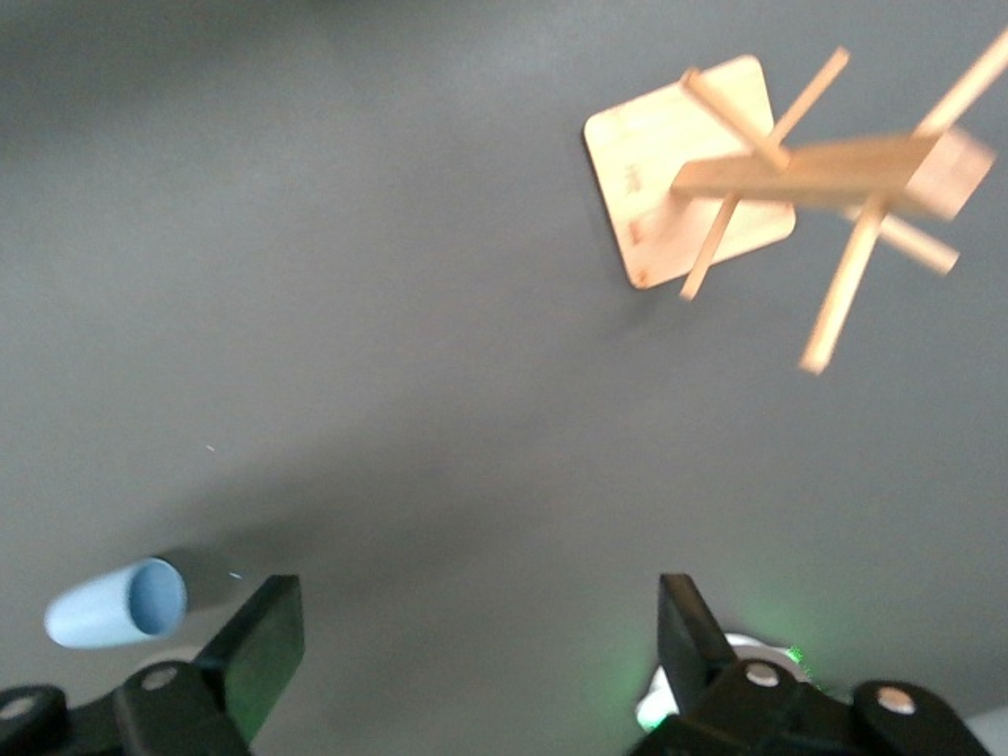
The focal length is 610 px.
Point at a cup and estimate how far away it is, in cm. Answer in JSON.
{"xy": [118, 604], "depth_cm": 57.4}
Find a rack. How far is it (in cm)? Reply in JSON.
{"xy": [739, 174], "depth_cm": 40.2}
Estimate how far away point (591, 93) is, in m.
0.533
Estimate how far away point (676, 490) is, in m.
0.651
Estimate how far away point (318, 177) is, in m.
0.548
